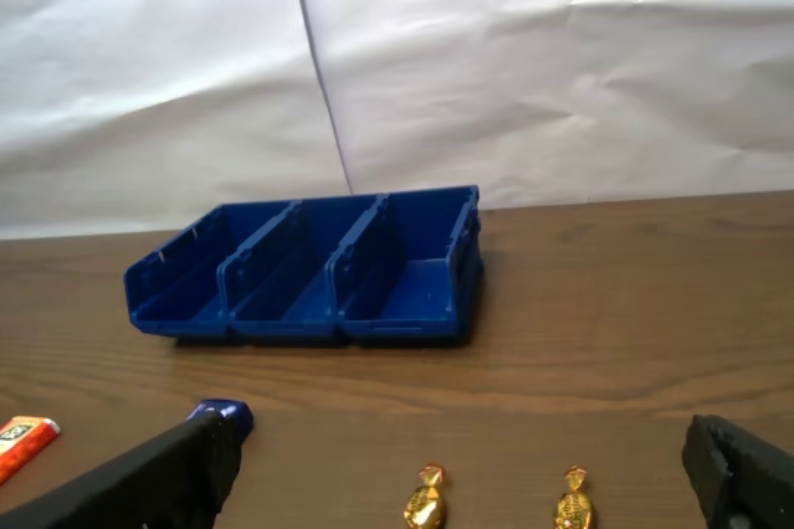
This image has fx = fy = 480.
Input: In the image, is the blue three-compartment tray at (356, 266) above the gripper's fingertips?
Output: Yes.
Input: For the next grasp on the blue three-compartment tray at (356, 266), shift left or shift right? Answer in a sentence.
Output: Horizontally, the blue three-compartment tray is offset from the gripper to the left.
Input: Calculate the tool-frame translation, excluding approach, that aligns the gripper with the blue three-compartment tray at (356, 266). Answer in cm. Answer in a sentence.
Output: The in-plane displacement from the gripper axis to the blue three-compartment tray at (356, 266) amounts to 9.9 cm left and 11.9 cm down.
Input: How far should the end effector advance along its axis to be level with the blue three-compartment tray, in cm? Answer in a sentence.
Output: The remaining forward travel before the fingers are even with the blue three-compartment tray is 28.8 cm.
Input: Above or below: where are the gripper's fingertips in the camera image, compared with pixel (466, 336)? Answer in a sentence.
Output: In the camera image, the gripper's fingertips are below pixel (466, 336).
